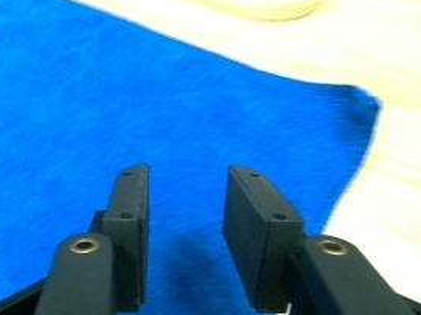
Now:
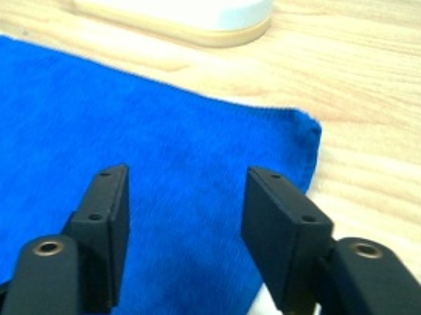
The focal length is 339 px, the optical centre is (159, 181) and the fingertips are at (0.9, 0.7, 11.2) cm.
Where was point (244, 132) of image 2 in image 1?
[295, 107]
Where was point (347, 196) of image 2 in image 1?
[398, 176]
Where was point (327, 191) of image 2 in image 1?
[378, 171]
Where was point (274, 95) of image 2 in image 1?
[329, 70]
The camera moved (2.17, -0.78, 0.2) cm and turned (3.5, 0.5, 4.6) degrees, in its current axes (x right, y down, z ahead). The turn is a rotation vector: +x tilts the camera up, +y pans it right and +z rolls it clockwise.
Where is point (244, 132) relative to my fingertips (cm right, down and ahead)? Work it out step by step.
Same point in image 1: (295, 107)
Lens distortion: small
Without the rotation = (295, 107) rotated by (-3.5, -0.5, -4.6) degrees = (284, 118)
Disparity in x = 284 - 244 = 40 px
Pixels from centre = 284 - 159 = 125 px
Depth = (focal length · move right - pixels from centre · move ahead) / disparity = (339 · 2.17 - 125 · 0.2) / 40 = (735.63 - 25) / 40 = 710.63 / 40 = 17.8 cm
Right of the camera = (x - centre x) · depth / focal length = (244 - 159) · 17.8 / 339 = 4.5 cm
Down from the camera = (y - centre y) · depth / focal length = (132 - 181) · 17.8 / 339 = -2.6 cm
From the fingertips = (right, down, depth) - fingertips = (4.5, -2.6, 17.8) - (0.9, 0.7, 11.2) = (3.6, -3.3, 6.6) cm
Between the fingers? no
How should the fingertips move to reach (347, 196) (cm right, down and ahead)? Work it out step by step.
Same point in image 1: (398, 176)
Lens distortion: small
Without the rotation = (398, 176) rotated by (-3.5, -0.5, -4.6) degrees = (393, 178)
Disparity in x = 393 - 347 = 46 px
Pixels from centre = 393 - 159 = 234 px
Depth = (focal length · move right - pixels from centre · move ahead) / disparity = (339 · 2.17 - 234 · 0.2) / 46 = (735.63 - 46.8) / 46 = 688.83 / 46 = 15.0 cm
Right of the camera = (x - centre x) · depth / focal length = (347 - 159) · 15.0 / 339 = 8.3 cm
Down from the camera = (y - centre y) · depth / focal length = (196 - 181) · 15.0 / 339 = 0.7 cm
From the fingertips = (right, down, depth) - fingertips = (8.3, 0.7, 15.0) - (0.9, 0.7, 11.2) = (7.4, 0.0, 3.8) cm
Between the fingers? no
